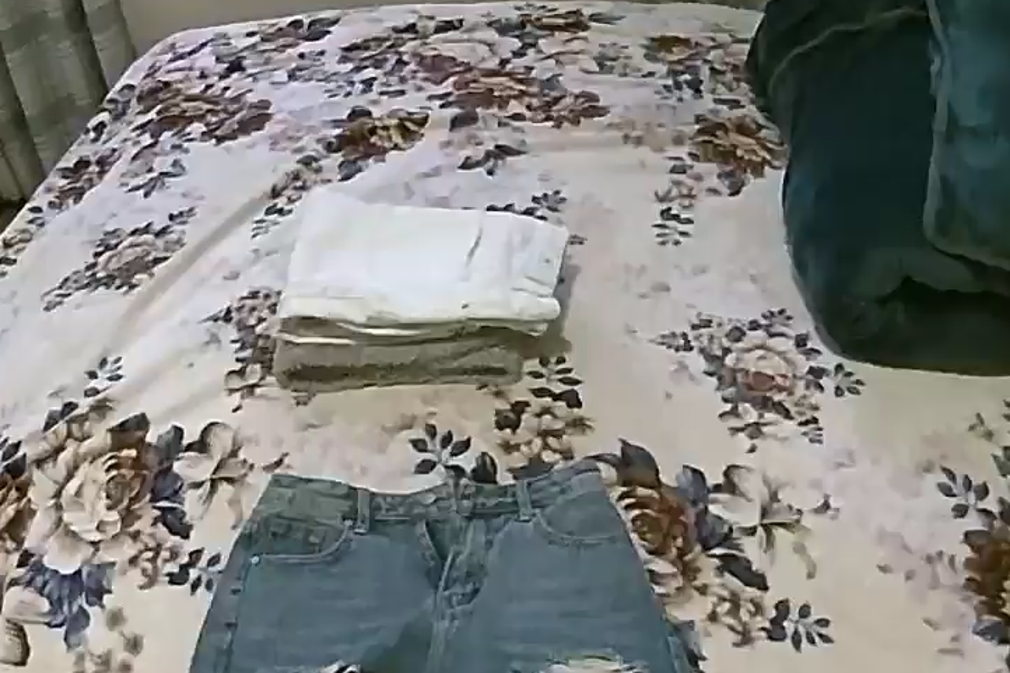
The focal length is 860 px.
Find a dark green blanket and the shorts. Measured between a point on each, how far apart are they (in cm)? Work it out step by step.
Dark green blanket: pixel (1005, 190), depth ≈ 81.2 cm
Shorts: pixel (476, 638), depth ≈ 77.1 cm
Offset across the image ≈ 73.2 cm
Depth offset = 81.2 - 77.1 = 4.1 cm
Total distance = √(offset across the image² + depth offset²) = √(73.2² + 4.1²) = 73.3 cm
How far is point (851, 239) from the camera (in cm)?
92.7
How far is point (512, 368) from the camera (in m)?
0.994
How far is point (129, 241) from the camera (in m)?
1.188
